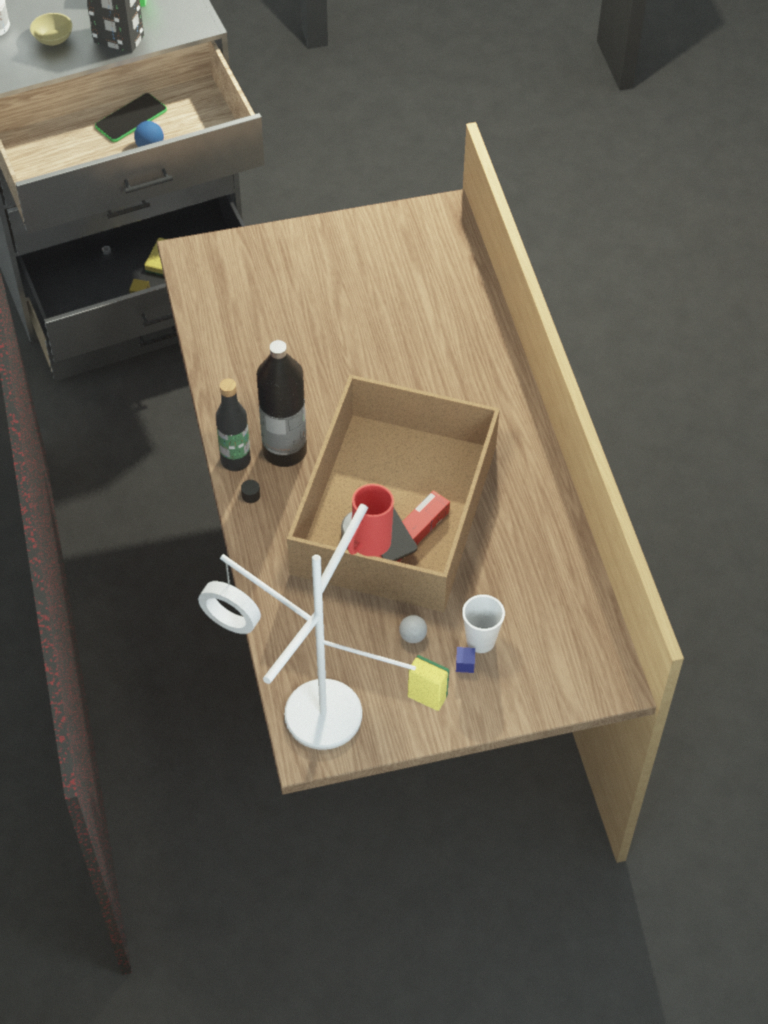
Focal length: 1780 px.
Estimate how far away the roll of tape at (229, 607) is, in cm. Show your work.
Physical size ≈ 10.5 cm
Endpoints: (203, 590), (255, 625)
Size in the image = sqrt((255 - 203)^2 + (625 - 590)^2) = 63 px
Distance = focal length * physical size / size in the image = 1780 * 10.5 / 63 = 296.7 cm
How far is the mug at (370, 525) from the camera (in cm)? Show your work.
Physical size ≈ 12.0 cm
Endpoints: (367, 555), (375, 484)
Size in the image = sqrt((375 - 367)^2 + (555 - 484)^2) = 71 px
Distance = focal length * physical size / size in the image = 1780 * 12.0 / 71 = 300.8 cm
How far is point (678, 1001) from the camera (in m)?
3.545
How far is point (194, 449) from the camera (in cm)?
432.1
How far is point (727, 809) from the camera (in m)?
3.784
